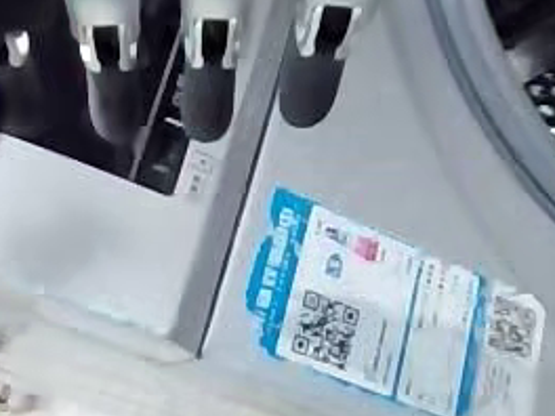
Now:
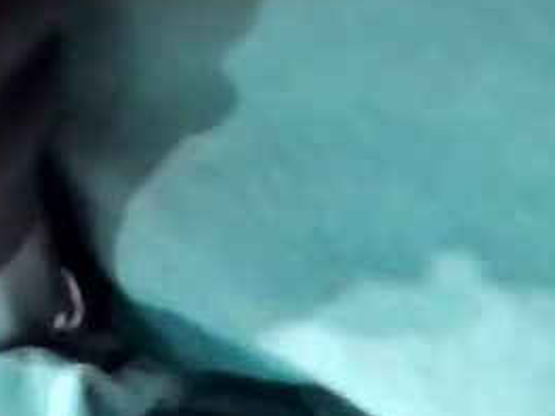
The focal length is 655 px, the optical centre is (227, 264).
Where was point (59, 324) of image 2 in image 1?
moved
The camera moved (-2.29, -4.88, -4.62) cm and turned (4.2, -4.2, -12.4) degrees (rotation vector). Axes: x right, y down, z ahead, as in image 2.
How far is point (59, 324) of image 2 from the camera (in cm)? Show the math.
In image 1: it moved, so can't triangulate
Depth by eye ≈ 7.9 cm
